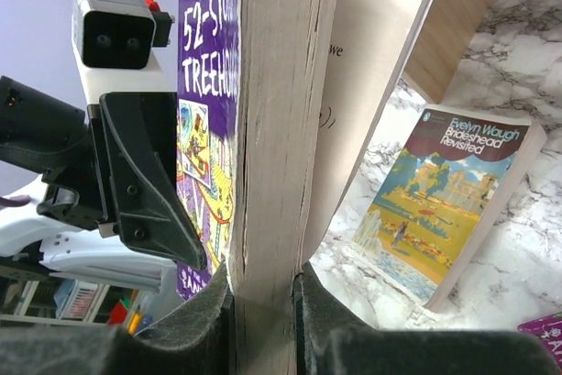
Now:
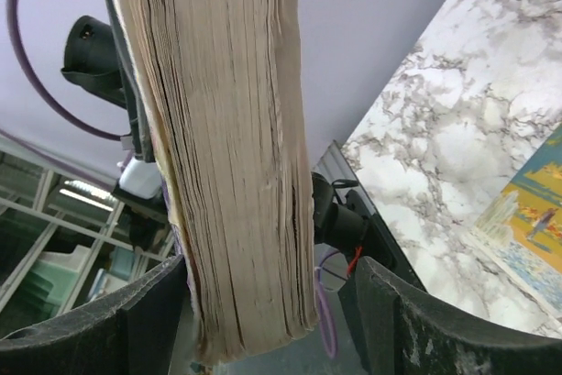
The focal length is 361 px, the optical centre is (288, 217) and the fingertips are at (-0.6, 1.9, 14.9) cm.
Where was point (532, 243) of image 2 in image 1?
[396, 250]
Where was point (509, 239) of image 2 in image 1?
[379, 249]
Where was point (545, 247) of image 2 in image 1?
[405, 252]
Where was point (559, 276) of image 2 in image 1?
[418, 273]
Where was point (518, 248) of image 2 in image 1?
[387, 255]
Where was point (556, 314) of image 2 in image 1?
[420, 302]
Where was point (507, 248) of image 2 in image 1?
[379, 256]
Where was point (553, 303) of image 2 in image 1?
[417, 295]
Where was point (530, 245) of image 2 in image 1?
[395, 252]
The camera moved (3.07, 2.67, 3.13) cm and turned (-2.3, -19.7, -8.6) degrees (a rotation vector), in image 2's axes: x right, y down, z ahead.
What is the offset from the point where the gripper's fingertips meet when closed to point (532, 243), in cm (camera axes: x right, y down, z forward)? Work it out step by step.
Match in image 1: (396, 250)
Lens distortion: small
With the camera's turn undone = (396, 250) rotated by (2.3, 19.7, 8.6) degrees = (546, 269)
Disparity in y = 269 - 243 = 26 px
Pixels from centre = 269 - 217 = 52 px
Depth = (focal length * move down - pixels from centre * move ahead) / disparity = (361 * 2.67 - 52 * 3.13) / 26 = (963.87 - 162.76) / 26 = 801.11 / 26 = 30.8 cm
Right of the camera ≈ 21.2 cm
Down from the camera ≈ 2.3 cm
From the fingertips = (right, down, depth) - fingertips = (21.2, 2.3, 30.8) - (-0.6, 1.9, 14.9) = (21.8, 0.4, 15.9) cm
Would closing now pinch that exact spot? no
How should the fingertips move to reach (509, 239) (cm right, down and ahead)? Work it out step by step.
Match in image 1: (379, 249)
Lens distortion: small
With the camera's turn undone = (379, 249) rotated by (2.3, 19.7, 8.6) degrees = (523, 264)
Disparity in y = 264 - 239 = 25 px
Pixels from centre = 264 - 217 = 47 px
Depth = (focal length * move down - pixels from centre * move ahead) / disparity = (361 * 2.67 - 47 * 3.13) / 25 = (963.87 - 147.11) / 25 = 816.76 / 25 = 32.7 cm
Right of the camera ≈ 20.3 cm
Down from the camera ≈ 2.1 cm
From the fingertips = (right, down, depth) - fingertips = (20.3, 2.1, 32.7) - (-0.6, 1.9, 14.9) = (20.9, 0.2, 17.8) cm
Would closing now pinch that exact spot? no
